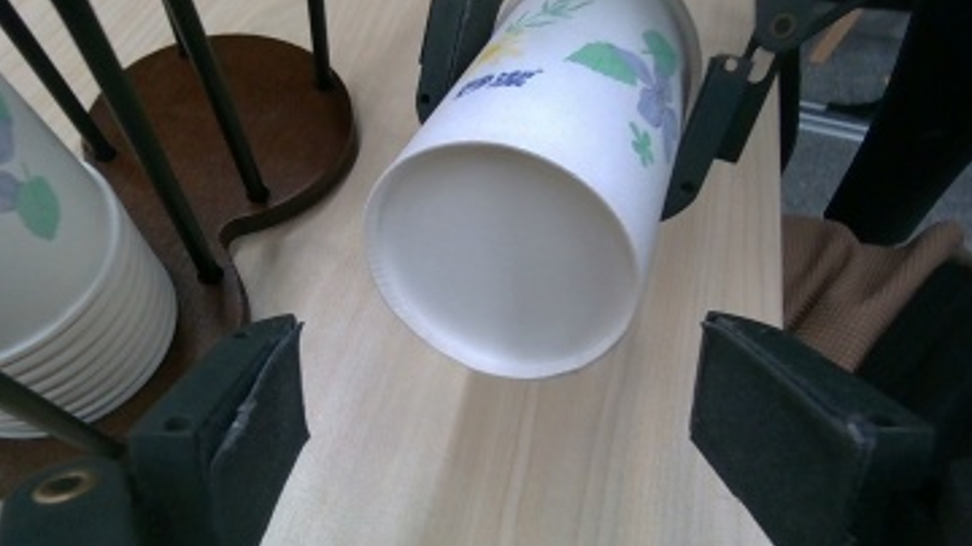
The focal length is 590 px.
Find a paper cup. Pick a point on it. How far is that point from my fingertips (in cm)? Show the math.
Where the fingertips would meet: pixel (493, 352), depth ≈ 11.4 cm
Paper cup: pixel (517, 201), depth ≈ 10.2 cm
Forward = object depth - fingertip depth = 10.2 - 11.4 = -1.2 cm
Right of the fingertips ≈ 0.3 cm
Down from the fingertips ≈ -2.7 cm
Total distance = √(forward² + right² + down²) = √((-1.2)² + 0.3² + (-2.7)²) = 3.0 cm
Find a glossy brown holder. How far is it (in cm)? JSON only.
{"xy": [298, 117], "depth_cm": 24.1}
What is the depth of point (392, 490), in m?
0.181
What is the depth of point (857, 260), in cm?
29.9
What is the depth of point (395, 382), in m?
0.198
